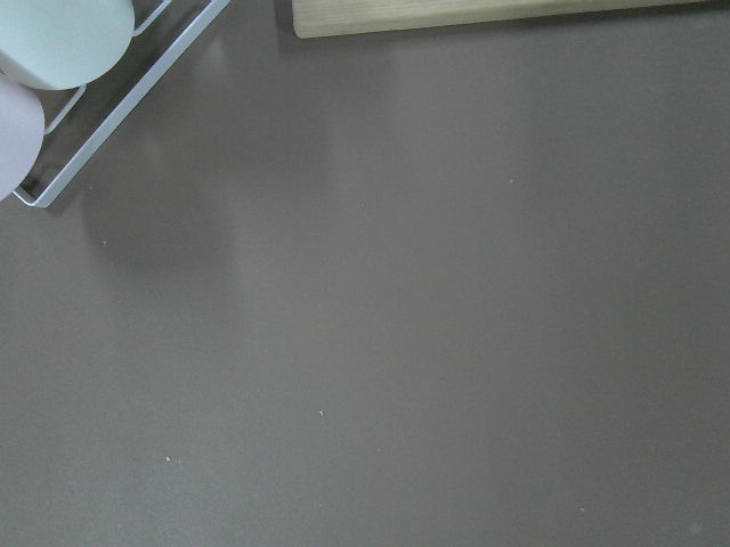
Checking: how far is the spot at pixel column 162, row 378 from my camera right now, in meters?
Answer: It's 0.365 meters away.
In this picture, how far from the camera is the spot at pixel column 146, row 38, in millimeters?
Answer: Approximately 354 millimeters.
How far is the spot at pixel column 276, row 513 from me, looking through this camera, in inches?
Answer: Somewhere near 14.4 inches.
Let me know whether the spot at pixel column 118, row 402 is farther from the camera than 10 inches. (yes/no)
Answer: yes
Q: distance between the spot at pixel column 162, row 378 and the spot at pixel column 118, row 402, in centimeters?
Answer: About 3.6 centimeters, straight-line.
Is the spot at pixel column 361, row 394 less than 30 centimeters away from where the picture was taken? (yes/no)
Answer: no
